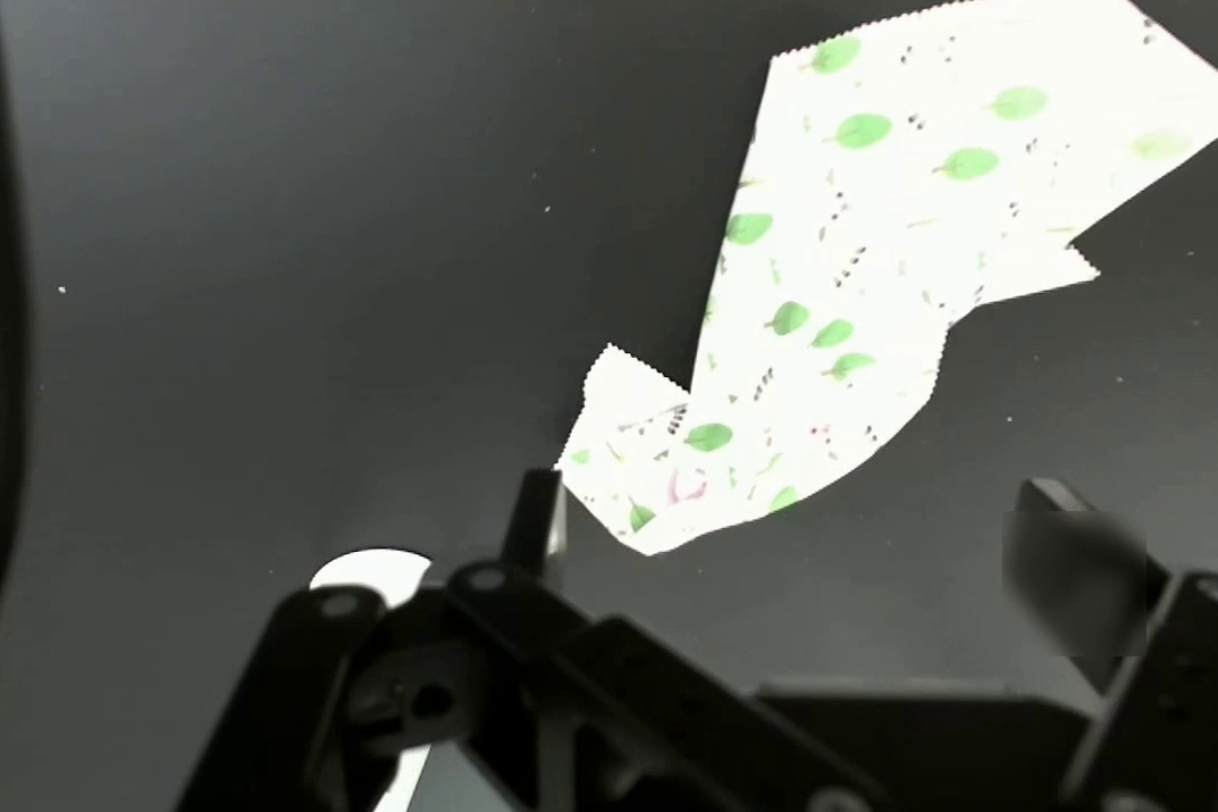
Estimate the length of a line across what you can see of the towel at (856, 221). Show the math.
True span ≈ 11.0 cm
Endpoints: (760, 102), (946, 334)
Apparent span = √((946 − 760)² + (334 − 102)²) = 297 px
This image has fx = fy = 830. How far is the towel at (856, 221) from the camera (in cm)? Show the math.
Depth = focal length × true span / apparent span = 830 × 11.0 / 297 = 30.7 cm
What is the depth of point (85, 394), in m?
0.360
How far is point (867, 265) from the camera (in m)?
0.302
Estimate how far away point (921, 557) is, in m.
0.408
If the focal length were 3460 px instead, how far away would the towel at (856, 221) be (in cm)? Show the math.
Depth = focal length × true span / apparent span = 3460 × 11.0 / 297 = 128.1 cm
